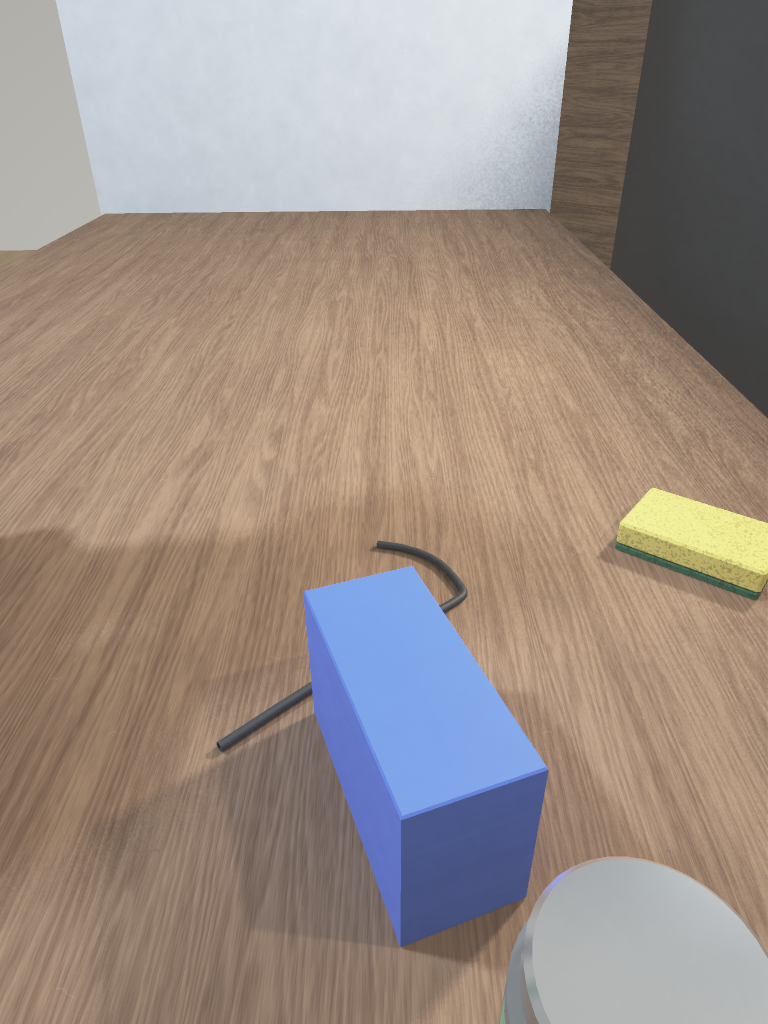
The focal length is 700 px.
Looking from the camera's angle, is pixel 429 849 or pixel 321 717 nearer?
pixel 429 849

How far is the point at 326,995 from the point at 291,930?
0.103 ft

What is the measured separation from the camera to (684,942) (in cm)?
17.7

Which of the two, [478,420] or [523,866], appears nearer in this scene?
[523,866]

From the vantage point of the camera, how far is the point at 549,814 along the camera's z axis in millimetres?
363

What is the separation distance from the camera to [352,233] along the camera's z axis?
5.267 ft

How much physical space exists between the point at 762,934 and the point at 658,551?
276 millimetres

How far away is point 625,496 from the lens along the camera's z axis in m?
0.63

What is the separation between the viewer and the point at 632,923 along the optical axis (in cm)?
18.1

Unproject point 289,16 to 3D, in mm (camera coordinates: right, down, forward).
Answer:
(-218, -1144, 1626)

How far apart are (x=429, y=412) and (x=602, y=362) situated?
274 millimetres

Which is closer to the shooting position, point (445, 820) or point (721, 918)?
point (721, 918)

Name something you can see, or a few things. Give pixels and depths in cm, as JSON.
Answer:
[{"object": "sponge", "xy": [698, 541], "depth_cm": 52.3}]

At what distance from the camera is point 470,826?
0.28 meters

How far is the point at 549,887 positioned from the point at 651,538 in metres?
0.39

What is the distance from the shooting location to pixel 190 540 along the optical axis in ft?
1.89

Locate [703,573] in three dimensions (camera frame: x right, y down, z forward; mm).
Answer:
(237, 46, 522)

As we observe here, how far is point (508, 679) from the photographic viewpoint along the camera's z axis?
443 millimetres
